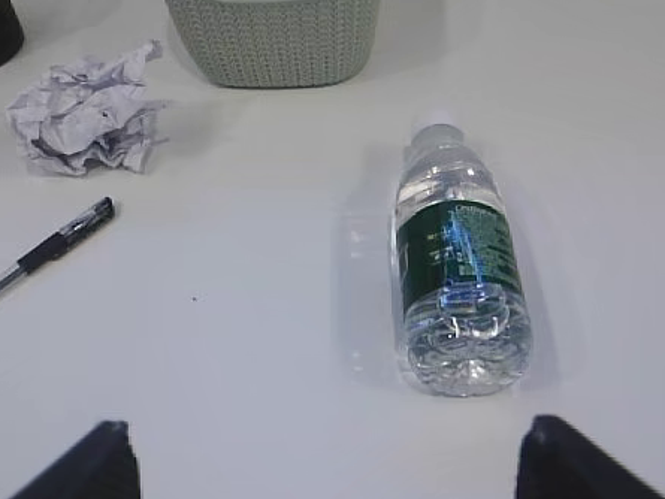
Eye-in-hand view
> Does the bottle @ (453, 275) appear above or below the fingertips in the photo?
above
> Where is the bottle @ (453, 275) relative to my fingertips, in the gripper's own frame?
6.5 cm right, 6.5 cm down, 21.4 cm forward
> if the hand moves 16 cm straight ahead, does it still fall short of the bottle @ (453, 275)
yes
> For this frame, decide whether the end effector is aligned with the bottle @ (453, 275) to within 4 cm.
no
